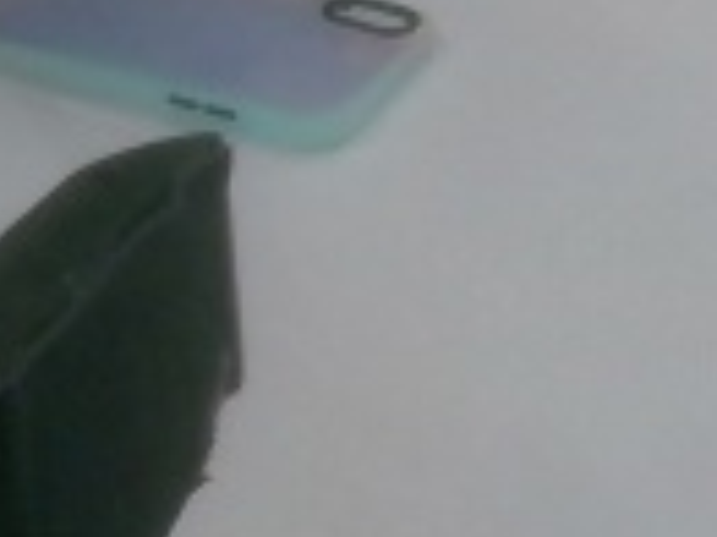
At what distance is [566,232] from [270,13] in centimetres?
14.7

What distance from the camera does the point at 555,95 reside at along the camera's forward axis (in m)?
0.359

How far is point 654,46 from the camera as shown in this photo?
37.6 centimetres

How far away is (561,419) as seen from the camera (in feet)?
0.862

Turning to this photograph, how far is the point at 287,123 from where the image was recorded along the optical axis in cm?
35.5

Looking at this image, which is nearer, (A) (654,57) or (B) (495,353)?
(B) (495,353)

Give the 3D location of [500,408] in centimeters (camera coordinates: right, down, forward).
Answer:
(3.2, 3.1, 26.7)

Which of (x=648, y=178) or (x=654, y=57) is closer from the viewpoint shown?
(x=648, y=178)

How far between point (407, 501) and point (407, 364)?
3.8cm

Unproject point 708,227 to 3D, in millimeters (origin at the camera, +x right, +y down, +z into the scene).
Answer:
(93, -10, 307)

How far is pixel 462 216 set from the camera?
0.318 metres

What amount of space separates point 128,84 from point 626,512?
20.8cm

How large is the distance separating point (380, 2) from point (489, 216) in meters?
0.118

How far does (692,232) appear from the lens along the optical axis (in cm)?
30.6

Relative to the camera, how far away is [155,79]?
1.233 ft

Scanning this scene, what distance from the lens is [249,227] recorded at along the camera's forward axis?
0.322m

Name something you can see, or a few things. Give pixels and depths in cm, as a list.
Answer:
- white counter (648,369): 27.1 cm
- iridescent phone case (188,35): 39.6 cm
